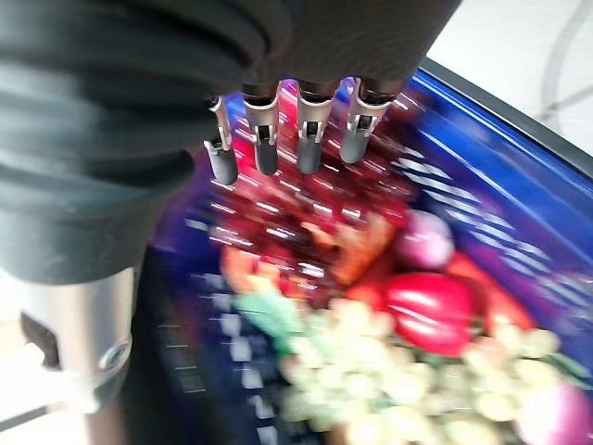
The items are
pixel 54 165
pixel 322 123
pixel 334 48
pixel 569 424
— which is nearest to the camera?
pixel 54 165

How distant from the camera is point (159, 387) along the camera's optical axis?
0.640 ft

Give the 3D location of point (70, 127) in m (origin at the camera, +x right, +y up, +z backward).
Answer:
(-0.029, 0.015, -0.041)

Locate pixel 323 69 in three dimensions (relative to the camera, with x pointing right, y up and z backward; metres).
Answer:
(0.011, 0.044, -0.079)

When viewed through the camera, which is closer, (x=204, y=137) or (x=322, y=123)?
(x=204, y=137)

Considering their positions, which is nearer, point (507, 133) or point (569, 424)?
point (507, 133)

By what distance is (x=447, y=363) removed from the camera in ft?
0.904

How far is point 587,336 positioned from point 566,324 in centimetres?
1.6

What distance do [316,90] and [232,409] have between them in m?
0.237

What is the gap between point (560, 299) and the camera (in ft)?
0.742

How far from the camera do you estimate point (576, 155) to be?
16.3 centimetres

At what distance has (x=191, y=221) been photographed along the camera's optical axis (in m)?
0.325

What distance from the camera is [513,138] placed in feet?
0.583

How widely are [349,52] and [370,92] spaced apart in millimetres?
48

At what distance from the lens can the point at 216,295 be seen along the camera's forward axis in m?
0.316

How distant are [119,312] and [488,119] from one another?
222 millimetres

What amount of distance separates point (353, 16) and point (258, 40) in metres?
0.022

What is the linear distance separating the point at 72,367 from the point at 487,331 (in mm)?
328

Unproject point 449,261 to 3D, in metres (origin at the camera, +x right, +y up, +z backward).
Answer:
(0.165, -0.027, -0.287)

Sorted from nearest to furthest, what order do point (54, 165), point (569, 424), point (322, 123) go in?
point (54, 165) → point (322, 123) → point (569, 424)

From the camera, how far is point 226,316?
1.004 feet

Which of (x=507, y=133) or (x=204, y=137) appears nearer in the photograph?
(x=204, y=137)

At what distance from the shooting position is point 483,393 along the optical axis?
0.268 meters
